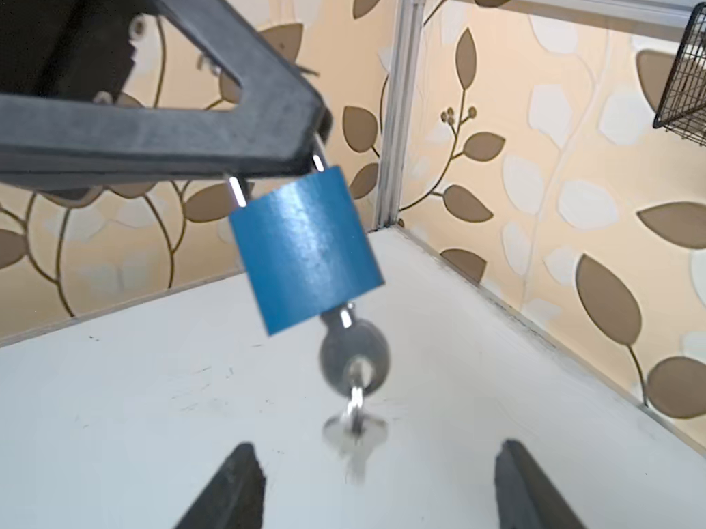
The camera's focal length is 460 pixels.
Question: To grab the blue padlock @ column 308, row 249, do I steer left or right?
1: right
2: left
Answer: 2

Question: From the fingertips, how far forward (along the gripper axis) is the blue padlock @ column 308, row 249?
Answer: 0.013 m

